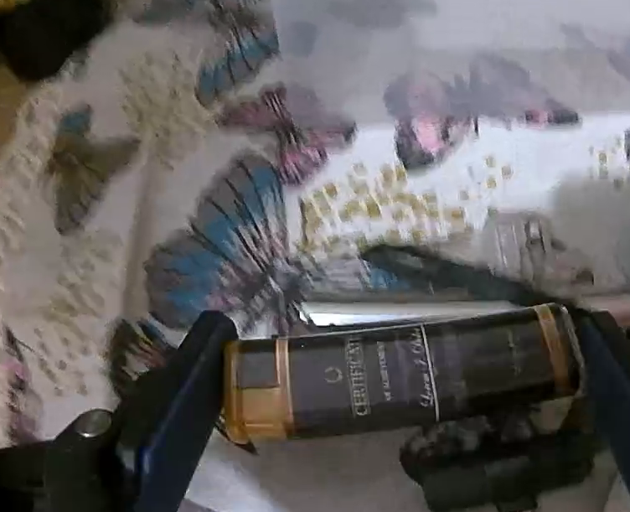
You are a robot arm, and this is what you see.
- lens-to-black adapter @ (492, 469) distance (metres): 0.11
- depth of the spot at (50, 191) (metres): 0.18
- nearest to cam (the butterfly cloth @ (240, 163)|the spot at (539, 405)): spot at (539, 405)
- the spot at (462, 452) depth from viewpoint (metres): 0.12
